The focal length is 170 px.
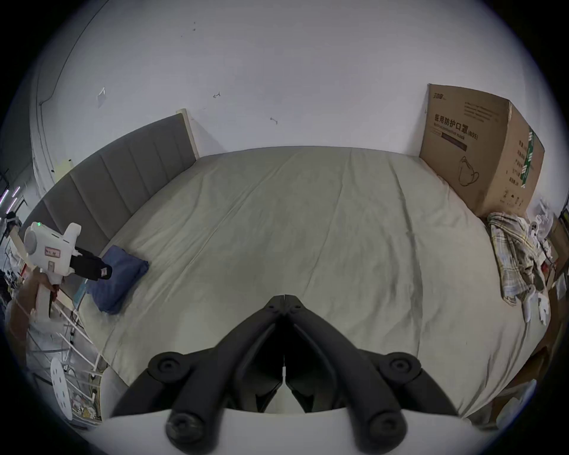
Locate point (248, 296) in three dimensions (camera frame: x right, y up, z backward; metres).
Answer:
(-0.063, -0.121, -0.279)

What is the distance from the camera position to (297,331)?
2.92 inches

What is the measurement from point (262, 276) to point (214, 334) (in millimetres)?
138

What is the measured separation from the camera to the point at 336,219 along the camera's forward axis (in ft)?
1.328

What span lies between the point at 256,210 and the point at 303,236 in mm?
162

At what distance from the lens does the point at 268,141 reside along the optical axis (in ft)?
3.070

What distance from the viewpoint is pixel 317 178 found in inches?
22.54

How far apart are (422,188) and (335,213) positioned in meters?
0.420

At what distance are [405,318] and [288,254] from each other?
0.258 metres

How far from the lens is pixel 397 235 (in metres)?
0.344

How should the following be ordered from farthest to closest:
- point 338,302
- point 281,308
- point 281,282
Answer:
1. point 281,282
2. point 338,302
3. point 281,308

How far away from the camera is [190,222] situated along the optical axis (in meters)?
0.458

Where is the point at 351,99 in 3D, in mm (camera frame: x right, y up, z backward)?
(357, 685, -683)

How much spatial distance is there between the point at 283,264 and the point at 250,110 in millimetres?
918

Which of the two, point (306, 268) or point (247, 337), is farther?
point (306, 268)

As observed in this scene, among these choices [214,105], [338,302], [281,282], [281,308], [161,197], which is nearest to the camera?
[281,308]

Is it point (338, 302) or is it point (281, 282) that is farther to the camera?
point (281, 282)

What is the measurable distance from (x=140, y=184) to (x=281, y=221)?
2.429ft

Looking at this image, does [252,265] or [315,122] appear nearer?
[252,265]

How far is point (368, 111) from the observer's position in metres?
0.705

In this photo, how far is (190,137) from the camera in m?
0.907

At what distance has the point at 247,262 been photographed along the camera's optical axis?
0.334 m

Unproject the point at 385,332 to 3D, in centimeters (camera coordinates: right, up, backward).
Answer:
(16.1, -16.7, -20.2)
